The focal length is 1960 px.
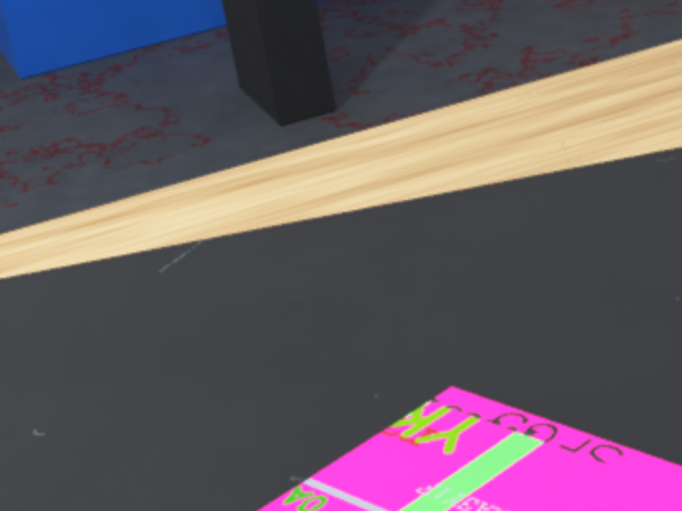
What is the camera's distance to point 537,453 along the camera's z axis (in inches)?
13.15

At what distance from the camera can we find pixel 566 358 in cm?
51.8

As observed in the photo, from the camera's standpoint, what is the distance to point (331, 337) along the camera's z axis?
1.814 feet

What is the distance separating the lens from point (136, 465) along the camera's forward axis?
507 millimetres

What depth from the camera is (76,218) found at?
66.4 cm

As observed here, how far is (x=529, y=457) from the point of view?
0.333 metres
